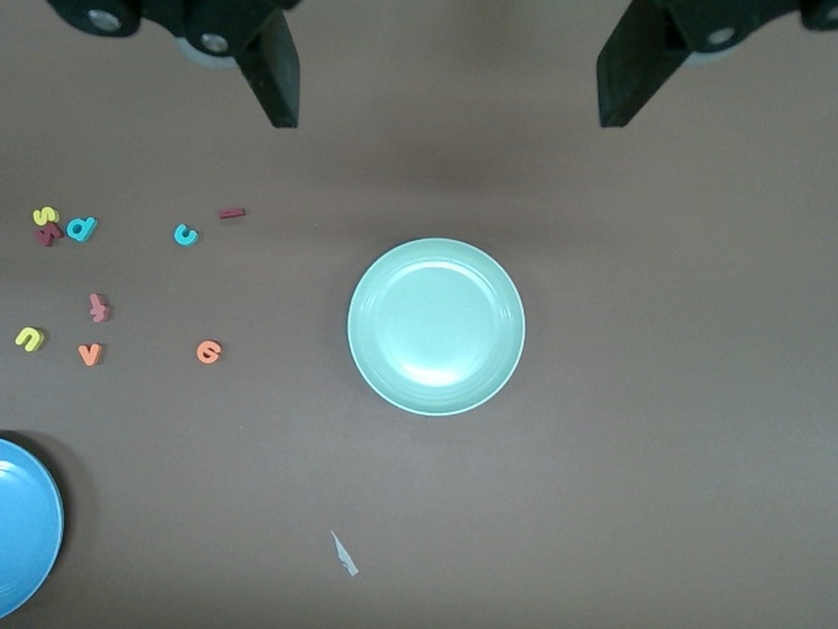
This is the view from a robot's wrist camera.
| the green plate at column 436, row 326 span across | 0.20m |
